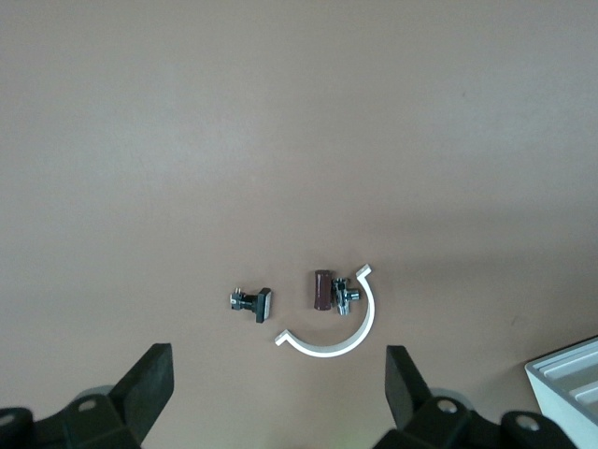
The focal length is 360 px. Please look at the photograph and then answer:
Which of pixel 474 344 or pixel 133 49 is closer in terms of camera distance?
pixel 133 49

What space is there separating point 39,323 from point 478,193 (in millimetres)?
766

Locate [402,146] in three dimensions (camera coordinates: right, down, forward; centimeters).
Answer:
(15.8, -12.9, 56.9)

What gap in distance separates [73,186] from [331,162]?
16.44 inches

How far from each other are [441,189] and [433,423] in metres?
0.526

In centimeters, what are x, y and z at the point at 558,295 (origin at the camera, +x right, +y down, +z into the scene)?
(43.0, 11.2, 60.2)

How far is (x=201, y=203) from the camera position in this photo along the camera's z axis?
58.4 centimetres

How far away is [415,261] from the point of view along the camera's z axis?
595mm

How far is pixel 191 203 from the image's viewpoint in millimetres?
584

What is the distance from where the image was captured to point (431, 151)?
569mm

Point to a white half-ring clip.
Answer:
(351,343)

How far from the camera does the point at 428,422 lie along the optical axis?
0.101m

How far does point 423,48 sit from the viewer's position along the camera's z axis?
1.794ft

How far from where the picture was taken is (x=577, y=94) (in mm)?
556

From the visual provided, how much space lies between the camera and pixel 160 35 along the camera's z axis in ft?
1.794

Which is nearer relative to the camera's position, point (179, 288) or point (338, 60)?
point (338, 60)

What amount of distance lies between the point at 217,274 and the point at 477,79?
0.515 metres
